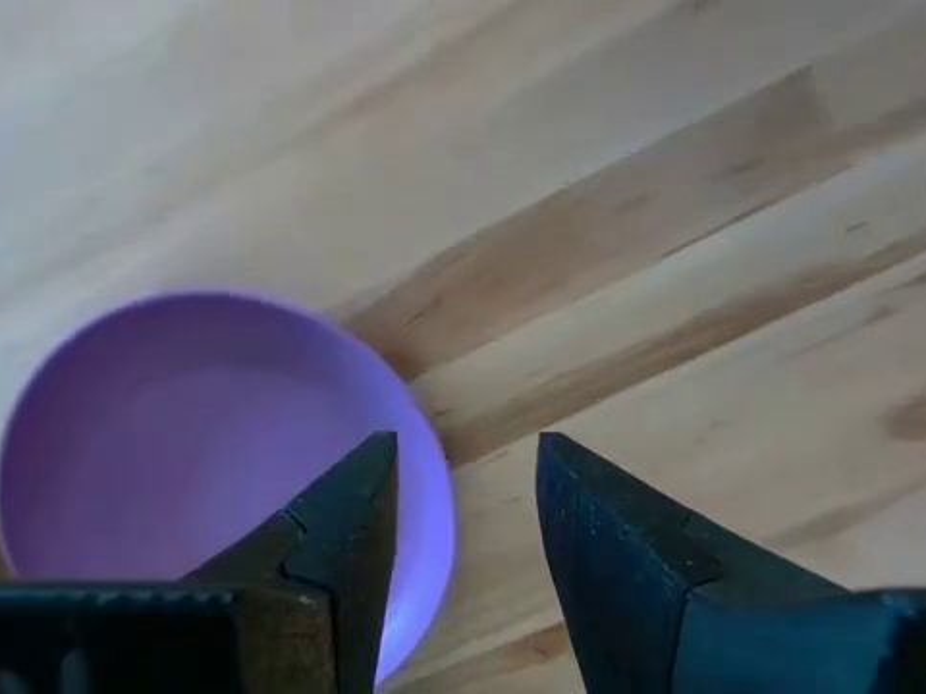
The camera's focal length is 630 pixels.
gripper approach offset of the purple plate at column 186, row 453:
0.152 m
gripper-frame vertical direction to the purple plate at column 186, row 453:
down
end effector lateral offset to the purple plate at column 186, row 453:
left: 0.116 m
